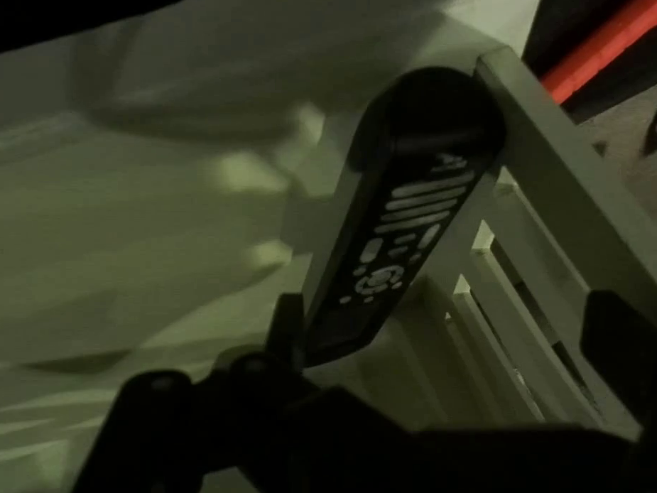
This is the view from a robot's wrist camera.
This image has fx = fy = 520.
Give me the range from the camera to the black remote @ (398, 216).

8.0 in or so.

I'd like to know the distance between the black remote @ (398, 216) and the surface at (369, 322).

Somewhere around 4.7 in.

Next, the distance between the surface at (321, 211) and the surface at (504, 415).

approx 6.7 in

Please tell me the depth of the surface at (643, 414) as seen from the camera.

Close to 5.0 in.

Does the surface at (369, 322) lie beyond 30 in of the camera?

no

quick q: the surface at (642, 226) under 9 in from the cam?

yes

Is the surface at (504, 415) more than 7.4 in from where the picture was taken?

yes

